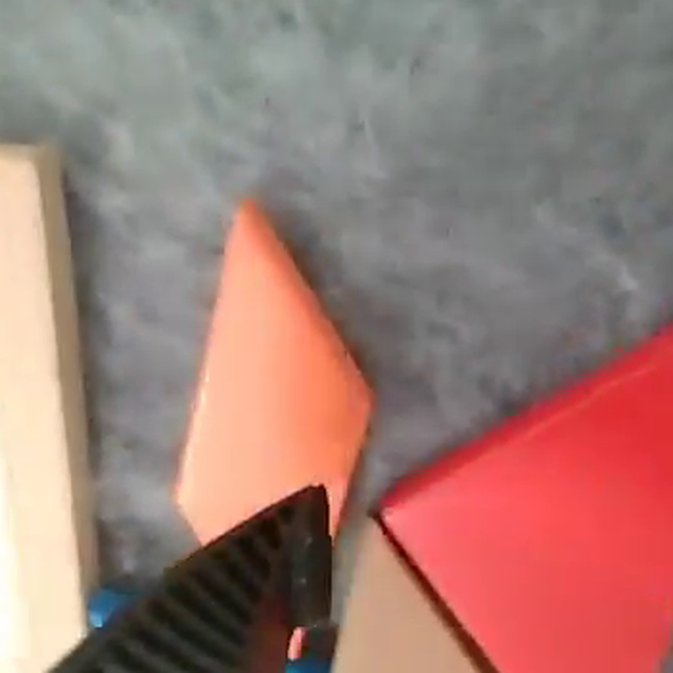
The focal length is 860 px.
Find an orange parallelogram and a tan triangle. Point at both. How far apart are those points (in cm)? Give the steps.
Orange parallelogram: pixel (269, 403), depth ≈ 13.2 cm
Tan triangle: pixel (409, 662), depth ≈ 14.8 cm
Offset across the image ≈ 5.0 cm
Depth offset = 14.8 - 13.2 = 1.6 cm
Distance = √(offset across the image² + depth offset²) = √(5.0² + 1.6²) = 5.2 cm
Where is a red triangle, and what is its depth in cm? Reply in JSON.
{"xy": [591, 487], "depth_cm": 13.5}
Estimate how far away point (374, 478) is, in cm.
14.5
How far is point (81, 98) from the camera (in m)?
0.127
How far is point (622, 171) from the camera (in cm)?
12.8
